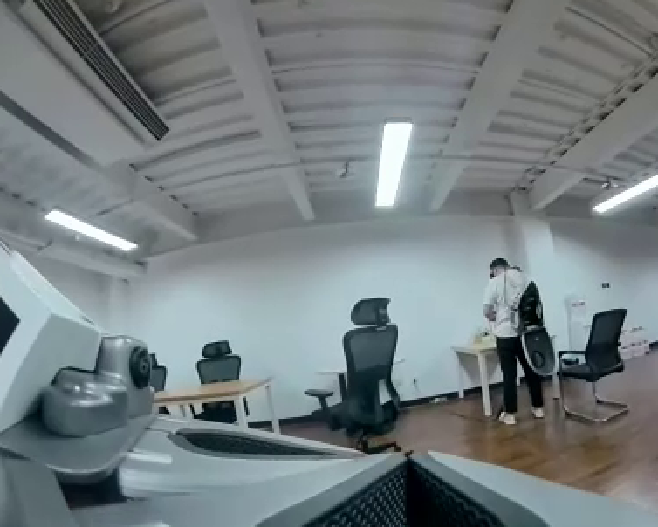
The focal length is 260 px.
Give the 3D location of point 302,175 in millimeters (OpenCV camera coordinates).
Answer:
(-303, -957, 3007)

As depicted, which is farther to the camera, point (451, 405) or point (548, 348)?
point (451, 405)

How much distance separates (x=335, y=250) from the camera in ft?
11.814

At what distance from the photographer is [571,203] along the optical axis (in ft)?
11.033

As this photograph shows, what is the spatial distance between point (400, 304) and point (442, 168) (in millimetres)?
1763

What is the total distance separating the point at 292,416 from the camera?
10.252ft

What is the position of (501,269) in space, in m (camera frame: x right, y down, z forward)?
(1.670, -0.004, 2.249)

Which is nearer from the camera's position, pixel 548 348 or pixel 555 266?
pixel 548 348

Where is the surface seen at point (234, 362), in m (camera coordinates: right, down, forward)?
(-1.095, 1.045, 2.895)

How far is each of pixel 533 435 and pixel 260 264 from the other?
364.1cm

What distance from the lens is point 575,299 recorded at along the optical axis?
116.56 inches

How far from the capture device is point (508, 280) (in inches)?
82.79

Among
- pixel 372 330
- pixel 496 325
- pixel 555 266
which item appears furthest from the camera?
pixel 555 266

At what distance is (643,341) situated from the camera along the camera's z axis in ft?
7.952

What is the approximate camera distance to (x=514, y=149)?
2609mm

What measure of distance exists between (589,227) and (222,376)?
5989mm

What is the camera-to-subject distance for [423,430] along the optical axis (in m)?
2.157

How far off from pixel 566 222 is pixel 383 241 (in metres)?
3.161

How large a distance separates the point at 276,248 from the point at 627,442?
4191 millimetres

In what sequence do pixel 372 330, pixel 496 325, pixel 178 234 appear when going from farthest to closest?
pixel 178 234 → pixel 496 325 → pixel 372 330

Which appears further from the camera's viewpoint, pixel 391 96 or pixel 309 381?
pixel 309 381

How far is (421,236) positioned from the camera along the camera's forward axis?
138.98 inches

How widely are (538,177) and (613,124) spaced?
1426 mm
